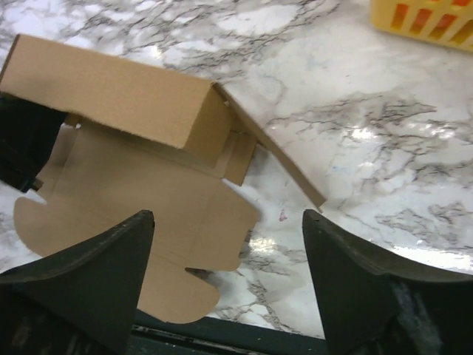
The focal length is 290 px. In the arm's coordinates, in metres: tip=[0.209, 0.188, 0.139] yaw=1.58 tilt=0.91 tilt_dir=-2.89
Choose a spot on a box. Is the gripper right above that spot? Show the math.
Box: pixel (161, 133)
Going straight down, the gripper lands at: (273, 200)
Offset right in the picture ≈ -0.054 m
Offset up in the picture ≈ 0.050 m
Picture right, in the arm's axes = (cos(yaw), sin(yaw)) = (cos(1.58), sin(1.58)) = (-0.009, 1.000)
Picture up, in the arm's axes = (-sin(yaw), cos(yaw)) = (-1.000, -0.009)
Move = offset right · picture right + offset up · picture up = -0.054 · (-0.009, 1.000) + 0.050 · (-1.000, -0.009) = (-0.050, -0.054) m
Goal = tip + move = (0.209, 0.188) + (-0.050, -0.054) = (0.159, 0.134) m
Length of the move = √((-0.050)² + (-0.054)²) = 0.074 m
Lined up (within 0.02 m)? 0.074 ≥ 0.02, so no
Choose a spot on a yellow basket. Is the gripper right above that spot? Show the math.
Yellow basket: pixel (442, 22)
Going straight down, the gripper lands at: (273, 200)
Offset right in the picture ≈ 0.125 m
Offset up in the picture ≈ 0.125 m
Picture right, in the arm's axes = (cos(yaw), sin(yaw)) = (cos(1.58), sin(1.58)) = (-0.009, 1.000)
Picture up, in the arm's axes = (-sin(yaw), cos(yaw)) = (-1.000, -0.009)
Move = offset right · picture right + offset up · picture up = 0.125 · (-0.009, 1.000) + 0.125 · (-1.000, -0.009) = (-0.126, 0.124) m
Goal = tip + move = (0.209, 0.188) + (-0.126, 0.124) = (0.083, 0.312) m
Length of the move = √((-0.126)² + 0.124²) = 0.177 m
Lined up (within 0.02 m)? 0.177 ≥ 0.02, so no
